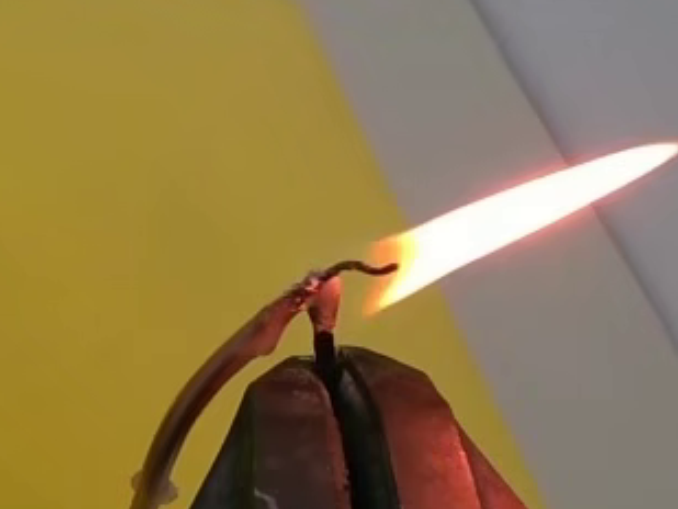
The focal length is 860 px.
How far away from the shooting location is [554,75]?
695 mm

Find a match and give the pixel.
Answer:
(323, 356)

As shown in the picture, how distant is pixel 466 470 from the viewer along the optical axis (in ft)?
0.243

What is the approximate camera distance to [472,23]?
0.725m

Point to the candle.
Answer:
(194, 415)

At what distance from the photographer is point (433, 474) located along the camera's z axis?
0.238ft

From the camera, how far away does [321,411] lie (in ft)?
0.264

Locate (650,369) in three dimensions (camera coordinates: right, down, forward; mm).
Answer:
(195, 73, 558)

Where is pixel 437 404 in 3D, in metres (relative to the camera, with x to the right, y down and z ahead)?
(0.009, 0.014, 0.082)

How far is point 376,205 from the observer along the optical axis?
41.5 centimetres

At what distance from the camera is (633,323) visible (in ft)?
1.904

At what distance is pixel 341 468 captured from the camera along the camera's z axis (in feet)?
0.241
